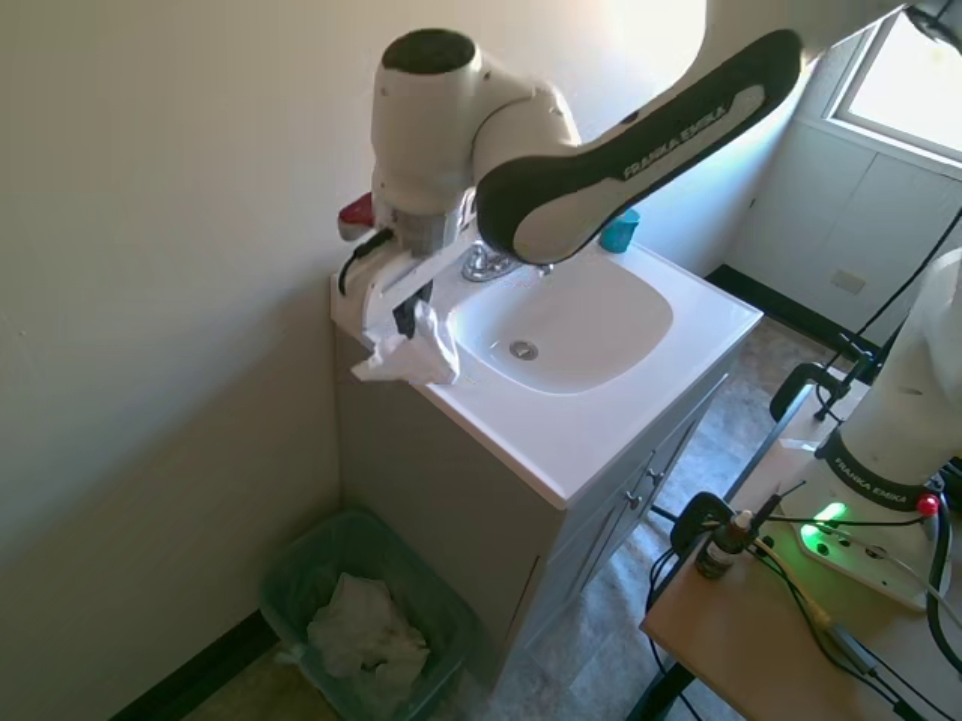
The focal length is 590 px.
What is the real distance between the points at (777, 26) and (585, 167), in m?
0.154
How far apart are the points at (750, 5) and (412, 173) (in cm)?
27.3
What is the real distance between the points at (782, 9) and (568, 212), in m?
0.191
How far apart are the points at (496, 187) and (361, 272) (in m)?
0.168
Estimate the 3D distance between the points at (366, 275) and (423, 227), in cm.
6.9
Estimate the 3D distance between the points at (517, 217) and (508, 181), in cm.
2.7
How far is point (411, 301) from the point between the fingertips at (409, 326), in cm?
7.1
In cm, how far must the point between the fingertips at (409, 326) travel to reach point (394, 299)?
11.9
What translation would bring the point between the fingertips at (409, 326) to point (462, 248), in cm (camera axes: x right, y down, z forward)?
6.7, -8.6, -5.5
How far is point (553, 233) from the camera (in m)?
0.450
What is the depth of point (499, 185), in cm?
44.0
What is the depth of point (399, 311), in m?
0.688
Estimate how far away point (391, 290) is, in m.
0.593
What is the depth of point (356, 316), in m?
0.576
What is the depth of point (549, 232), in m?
0.448
